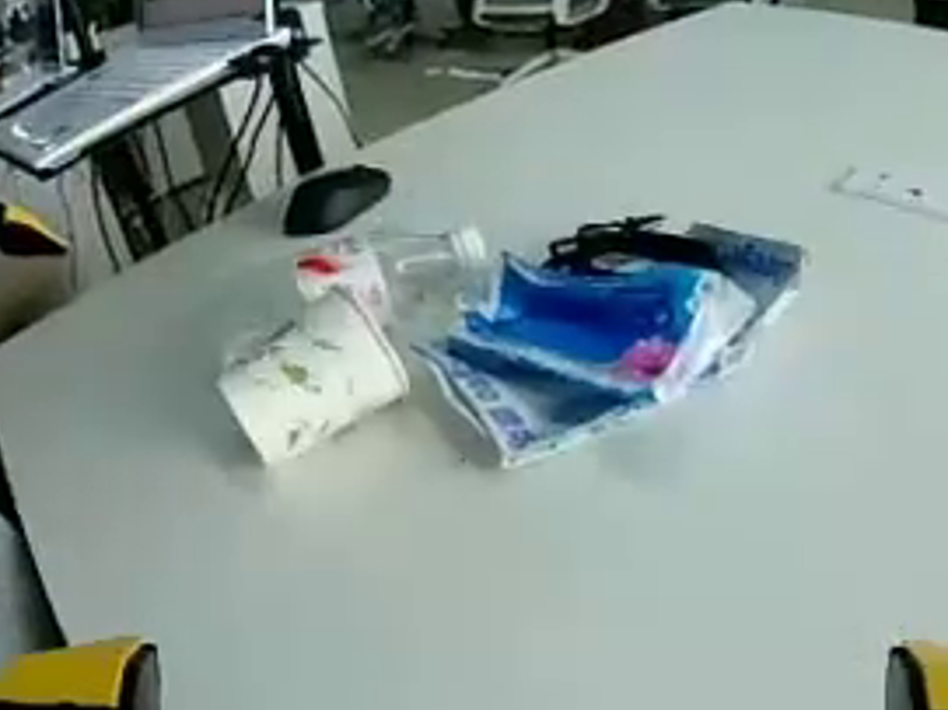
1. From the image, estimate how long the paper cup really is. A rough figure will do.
8 centimeters
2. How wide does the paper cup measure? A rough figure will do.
6 centimeters
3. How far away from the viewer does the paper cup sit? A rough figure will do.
34 centimeters
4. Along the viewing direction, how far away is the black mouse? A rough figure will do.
59 centimeters
